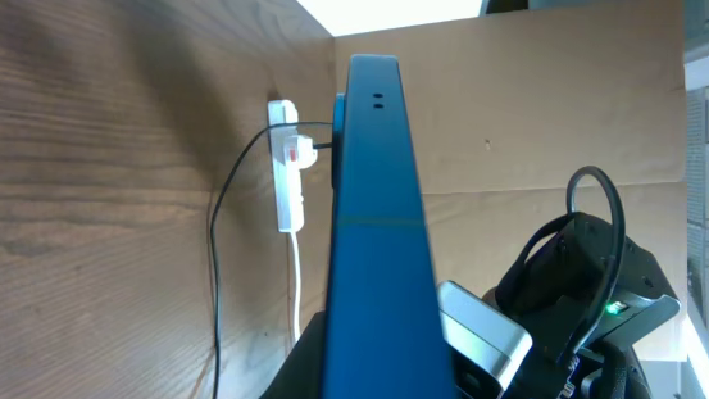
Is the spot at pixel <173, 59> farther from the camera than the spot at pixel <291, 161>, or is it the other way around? spot at pixel <291, 161>
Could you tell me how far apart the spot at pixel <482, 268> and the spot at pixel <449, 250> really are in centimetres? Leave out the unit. 8.7
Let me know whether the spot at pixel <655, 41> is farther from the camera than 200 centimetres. Nope
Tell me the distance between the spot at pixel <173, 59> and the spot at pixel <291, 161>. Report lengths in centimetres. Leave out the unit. 23.7
